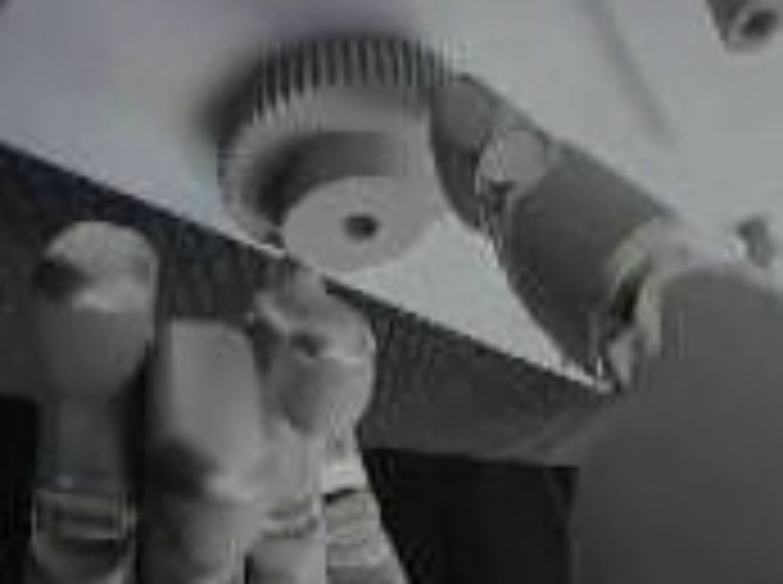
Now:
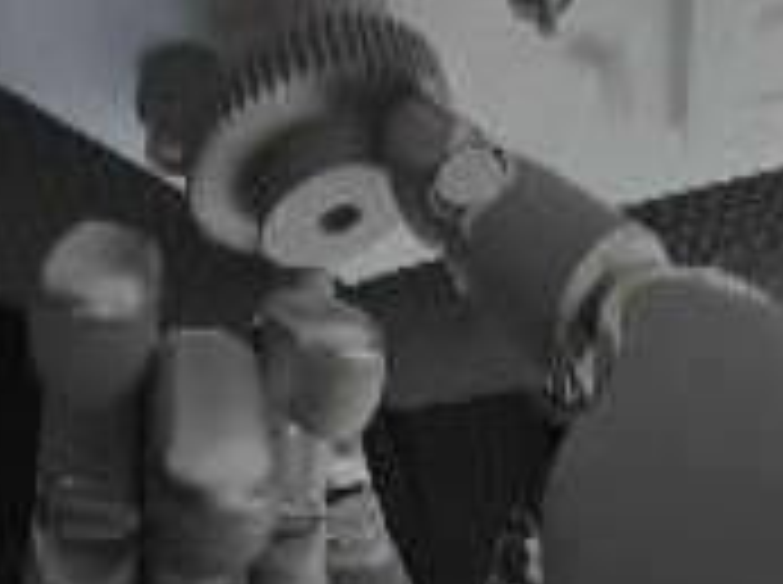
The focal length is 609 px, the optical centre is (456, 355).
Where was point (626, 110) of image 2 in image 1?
out of view
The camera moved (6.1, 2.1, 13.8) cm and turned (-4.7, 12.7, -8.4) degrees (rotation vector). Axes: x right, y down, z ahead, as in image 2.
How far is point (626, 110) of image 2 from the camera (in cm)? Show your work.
Match in image 1: out of view, so can't triangulate
Depth by eye ≈ 18.5 cm
